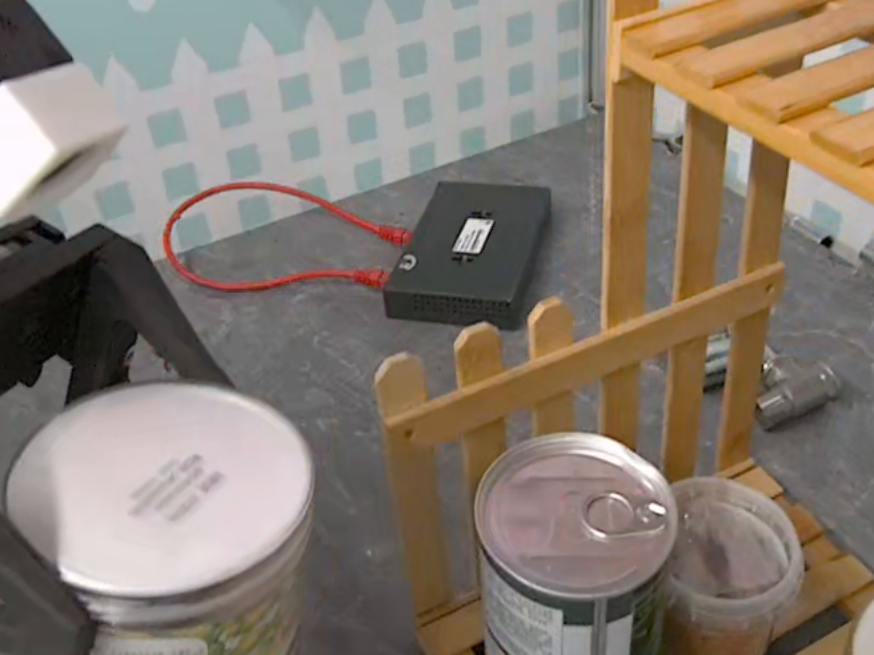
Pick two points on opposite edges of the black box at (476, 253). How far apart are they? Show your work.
True span ≈ 10.3 cm
Opposite edges: (406, 247), (535, 259)
Span in pixels = √((535 − 406)² + (259 − 247)²) = 130 px
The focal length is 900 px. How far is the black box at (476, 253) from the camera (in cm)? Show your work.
Distance = focal length × true span ÷ span in pixels = 900 × 10.3 ÷ 130 = 71.3 cm
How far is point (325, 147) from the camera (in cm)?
86.5
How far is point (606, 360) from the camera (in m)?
0.41
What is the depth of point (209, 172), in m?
0.82
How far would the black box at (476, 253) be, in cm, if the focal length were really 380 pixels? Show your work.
Distance = focal length × true span ÷ span in pixels = 380 × 10.3 ÷ 130 = 30.1 cm
